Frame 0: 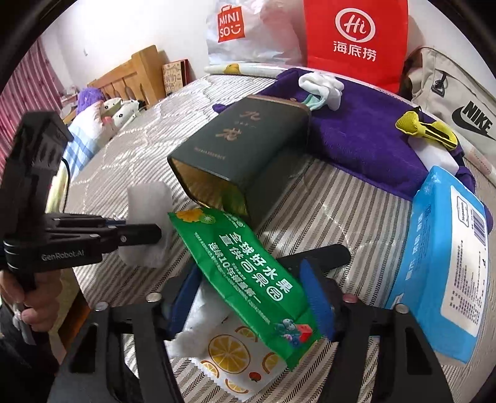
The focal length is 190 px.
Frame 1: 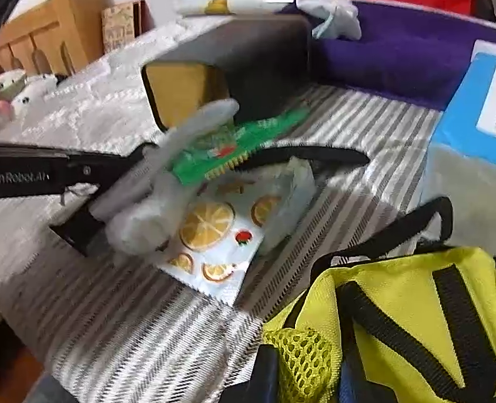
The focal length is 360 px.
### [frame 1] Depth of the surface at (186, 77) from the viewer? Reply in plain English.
Close to 0.231 meters.

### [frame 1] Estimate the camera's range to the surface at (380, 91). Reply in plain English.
It's roughly 0.280 meters from the lens.

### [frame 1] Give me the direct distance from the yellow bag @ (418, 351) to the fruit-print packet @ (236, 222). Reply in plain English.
Looks like 0.093 meters.

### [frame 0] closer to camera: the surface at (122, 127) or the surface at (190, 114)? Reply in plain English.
The closer one is the surface at (190, 114).

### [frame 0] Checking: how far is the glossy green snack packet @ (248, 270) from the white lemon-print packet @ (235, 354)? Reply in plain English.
I get 0.058 meters.

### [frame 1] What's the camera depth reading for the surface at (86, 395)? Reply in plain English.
Depth: 0.137 meters.

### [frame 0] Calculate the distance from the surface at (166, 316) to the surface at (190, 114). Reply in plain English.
Somewhere around 0.331 meters.

